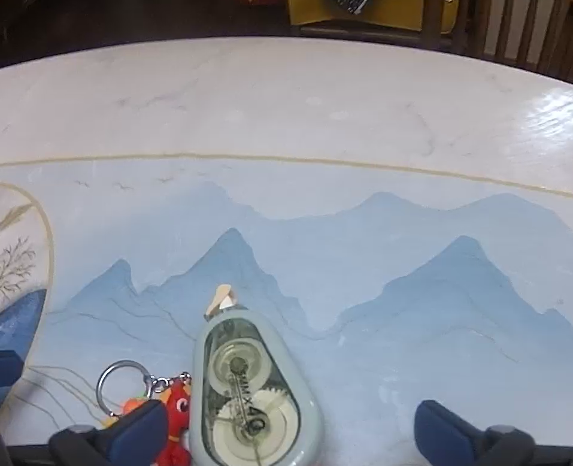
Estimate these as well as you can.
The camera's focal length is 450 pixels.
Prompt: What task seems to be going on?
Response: Picking up small items from a table

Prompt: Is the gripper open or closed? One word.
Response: Open

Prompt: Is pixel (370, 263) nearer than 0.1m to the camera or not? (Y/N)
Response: N

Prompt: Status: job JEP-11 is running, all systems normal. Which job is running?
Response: The job running is JEP-11.

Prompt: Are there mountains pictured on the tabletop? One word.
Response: Yes

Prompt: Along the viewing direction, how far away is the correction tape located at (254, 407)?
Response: 0.146m

